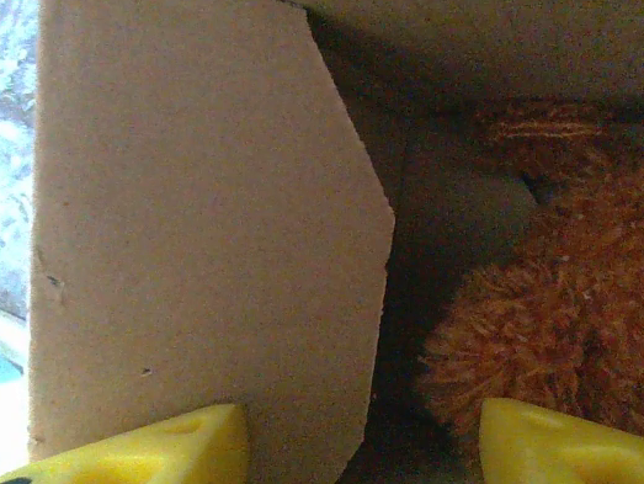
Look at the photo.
What's the front-to-back distance from the surface at (159, 462) to the surface at (30, 25), relative to the camera? A rough figure will do. Use a full sentence. The additional distance from the camera to the surface at (30, 25), beyond the surface at (159, 462), is 25 centimeters.
What's the camera's distance to the surface at (104, 126)? A rough figure will do. Tell me briefly. The surface at (104, 126) is at a depth of 7 centimeters.
Quick sanity check: the surface at (88, 324) more than 12 centimeters out from the camera? No
